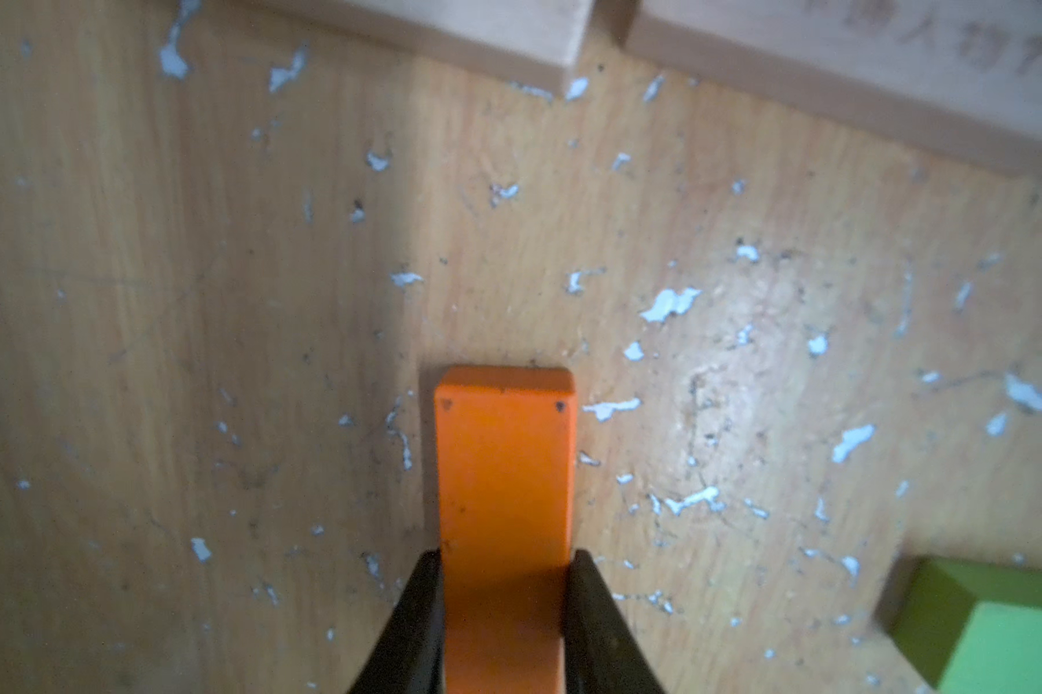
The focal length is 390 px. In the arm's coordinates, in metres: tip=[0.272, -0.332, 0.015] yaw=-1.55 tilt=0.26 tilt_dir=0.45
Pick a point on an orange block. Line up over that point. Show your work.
Orange block: at (505, 481)
Where the gripper would land: (499, 571)
Error right in the picture ≈ 0.003 m
Error up in the picture ≈ 0.029 m
Picture right, in the arm's axes = (cos(yaw), sin(yaw)) = (cos(-1.55), sin(-1.55)) = (0.021, -1.000)
Picture up, in the arm's axes = (-sin(yaw), cos(yaw)) = (1.000, 0.021)
Move = error right · picture right + error up · picture up = 0.003 · (0.021, -1.000) + 0.029 · (1.000, 0.021) = (0.029, -0.002) m
Target = tip + move = (0.272, -0.332) + (0.029, -0.002) = (0.301, -0.334) m
Distance to move = √(0.029² + (-0.002)²) = 0.029 m
Lined up to begin with (within 0.02 m)? 0.029 ≥ 0.02, so no
